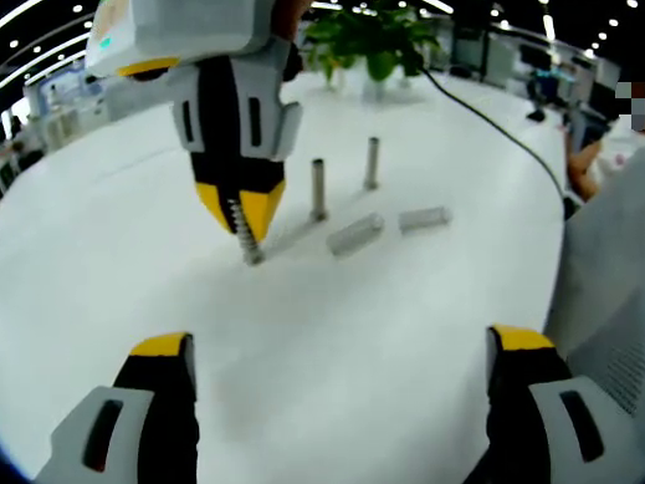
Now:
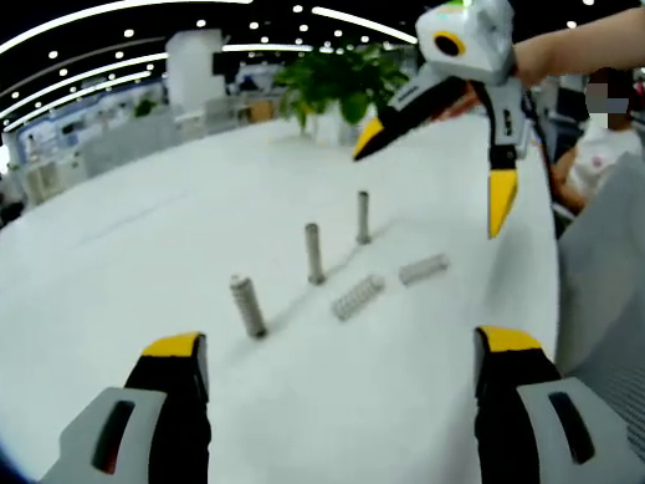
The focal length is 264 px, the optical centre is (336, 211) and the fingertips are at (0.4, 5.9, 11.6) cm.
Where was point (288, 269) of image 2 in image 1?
[293, 204]
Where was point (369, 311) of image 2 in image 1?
[365, 252]
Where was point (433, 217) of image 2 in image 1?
[442, 173]
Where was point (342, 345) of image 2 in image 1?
[336, 282]
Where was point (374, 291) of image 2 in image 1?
[372, 233]
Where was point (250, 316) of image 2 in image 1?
[248, 242]
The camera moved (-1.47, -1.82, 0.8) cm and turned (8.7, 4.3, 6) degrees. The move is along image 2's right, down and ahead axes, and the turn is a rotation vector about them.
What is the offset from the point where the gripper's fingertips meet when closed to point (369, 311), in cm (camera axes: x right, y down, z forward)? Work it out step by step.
Same point in image 1: (365, 252)
Lens distortion: too large to triangulate
Depth by eye ≈ 20.2 cm
Right of the camera ≈ 2.7 cm
Down from the camera ≈ 8.1 cm
From the fingertips = (right, down, depth) - fingertips = (2.7, 8.1, 20.2) - (0.4, 5.9, 11.6) = (2.3, 2.2, 8.6) cm
Between the fingers? no
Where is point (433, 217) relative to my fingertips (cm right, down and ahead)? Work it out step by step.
Same point in image 1: (442, 173)
Lens distortion: too large to triangulate
Depth by eye ≈ 33.4 cm
Right of the camera ≈ 12.9 cm
Down from the camera ≈ 0.7 cm
From the fingertips = (right, down, depth) - fingertips = (12.9, 0.7, 33.4) - (0.4, 5.9, 11.6) = (12.5, -5.2, 21.8) cm
Between the fingers? no
